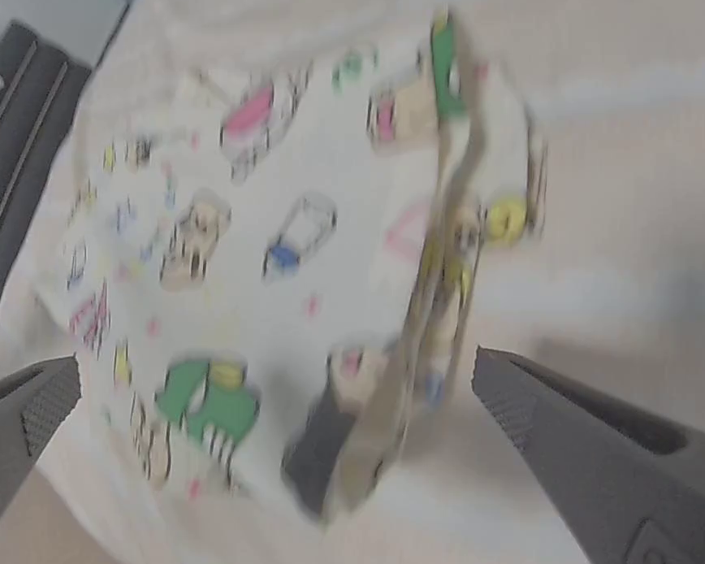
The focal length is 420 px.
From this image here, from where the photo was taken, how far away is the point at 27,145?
1437 mm

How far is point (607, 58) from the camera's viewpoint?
147 mm

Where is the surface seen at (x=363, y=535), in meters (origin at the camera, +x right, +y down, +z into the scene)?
(0.007, 0.097, 0.160)

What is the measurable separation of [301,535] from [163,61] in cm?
42.5

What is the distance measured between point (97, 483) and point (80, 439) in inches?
1.55

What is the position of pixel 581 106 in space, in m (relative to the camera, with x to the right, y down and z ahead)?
(0.095, -0.063, 0.152)

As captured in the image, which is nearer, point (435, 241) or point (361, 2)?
point (435, 241)

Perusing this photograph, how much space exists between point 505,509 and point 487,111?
146mm

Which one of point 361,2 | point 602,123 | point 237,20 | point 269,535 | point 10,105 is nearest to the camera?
point 602,123

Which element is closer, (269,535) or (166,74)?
(269,535)

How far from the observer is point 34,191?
4.869 ft

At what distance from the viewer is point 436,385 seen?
0.162 meters

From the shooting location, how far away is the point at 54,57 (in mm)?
1442

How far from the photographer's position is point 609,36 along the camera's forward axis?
0.484 feet

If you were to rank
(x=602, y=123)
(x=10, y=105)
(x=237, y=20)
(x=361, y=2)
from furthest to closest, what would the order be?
(x=10, y=105) → (x=237, y=20) → (x=361, y=2) → (x=602, y=123)

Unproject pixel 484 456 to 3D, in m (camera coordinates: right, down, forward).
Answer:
(0.046, 0.060, 0.147)

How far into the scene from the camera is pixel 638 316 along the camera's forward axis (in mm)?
131

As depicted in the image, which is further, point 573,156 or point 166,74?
point 166,74

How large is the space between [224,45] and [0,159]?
1.739 m

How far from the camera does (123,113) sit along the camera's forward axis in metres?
0.394

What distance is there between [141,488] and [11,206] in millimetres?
1825

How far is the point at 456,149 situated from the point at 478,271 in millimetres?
47

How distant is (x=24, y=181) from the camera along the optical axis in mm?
1444
